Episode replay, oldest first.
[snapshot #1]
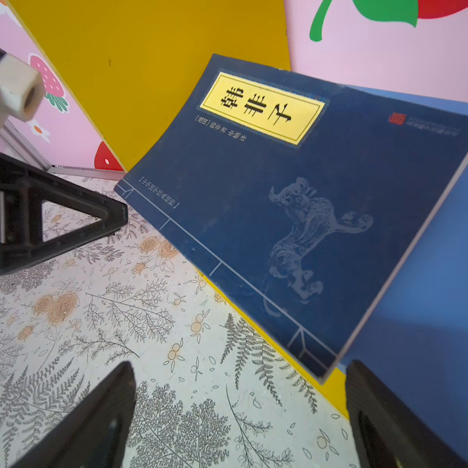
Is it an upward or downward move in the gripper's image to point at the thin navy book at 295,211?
up
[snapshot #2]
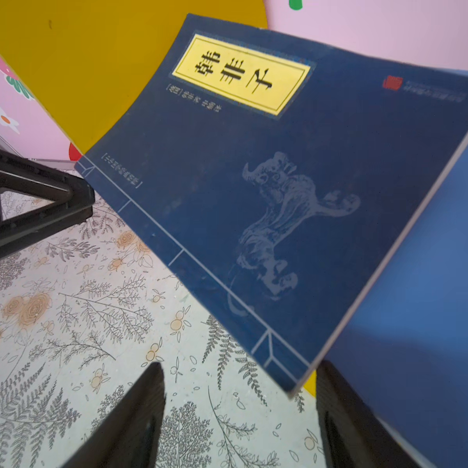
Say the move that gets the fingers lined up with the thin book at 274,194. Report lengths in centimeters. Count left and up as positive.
-1.6, +4.9
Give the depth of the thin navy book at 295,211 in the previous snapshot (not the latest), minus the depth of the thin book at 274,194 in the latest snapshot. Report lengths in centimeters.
2.3
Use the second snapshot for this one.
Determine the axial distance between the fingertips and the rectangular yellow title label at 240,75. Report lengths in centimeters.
10.7
